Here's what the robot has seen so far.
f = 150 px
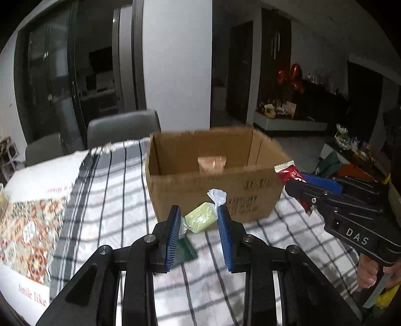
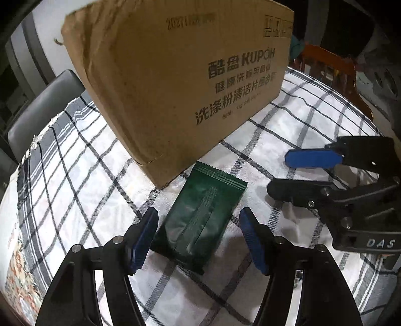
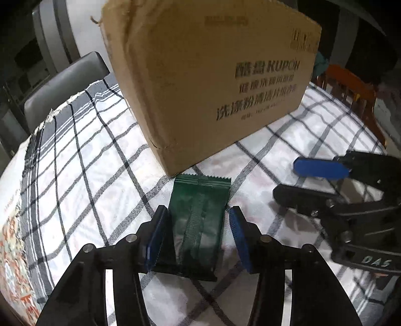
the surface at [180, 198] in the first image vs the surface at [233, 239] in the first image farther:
the surface at [180, 198] in the first image
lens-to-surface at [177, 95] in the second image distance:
84 millimeters
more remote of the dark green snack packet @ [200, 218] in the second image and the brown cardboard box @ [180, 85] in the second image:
the dark green snack packet
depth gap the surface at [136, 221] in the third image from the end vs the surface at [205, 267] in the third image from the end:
77 millimeters
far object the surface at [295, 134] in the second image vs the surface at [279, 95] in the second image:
the surface at [279, 95] in the second image
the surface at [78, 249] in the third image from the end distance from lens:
226 millimeters
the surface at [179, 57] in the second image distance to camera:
65 millimeters
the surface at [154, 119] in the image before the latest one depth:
85 millimeters
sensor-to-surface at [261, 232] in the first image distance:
287 millimeters
